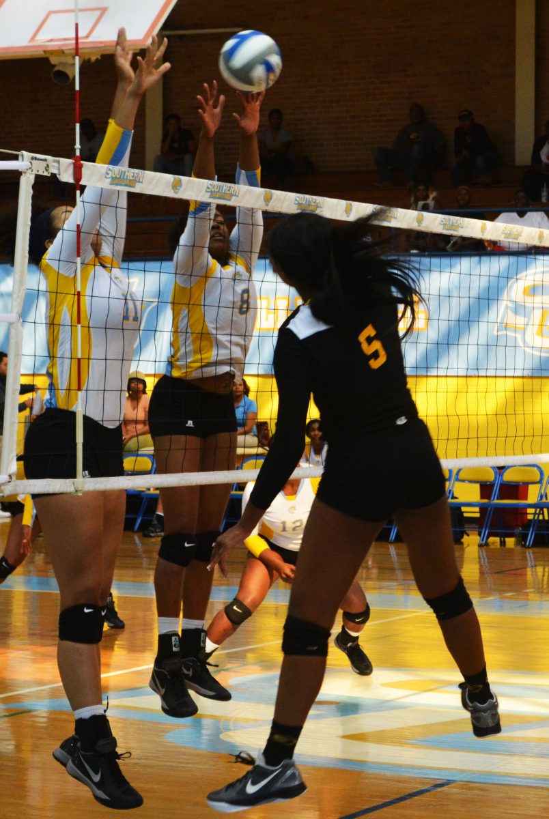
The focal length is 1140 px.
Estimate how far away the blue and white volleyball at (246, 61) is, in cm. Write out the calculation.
Edges: (218, 61), (282, 61)
Actual span ≈ 29.6 cm
Apparent span = 282 − 218 = 64 px
Depth = focal length × actual span ÷ apparent span = 1140 × 29.6 ÷ 64 = 527.2 cm
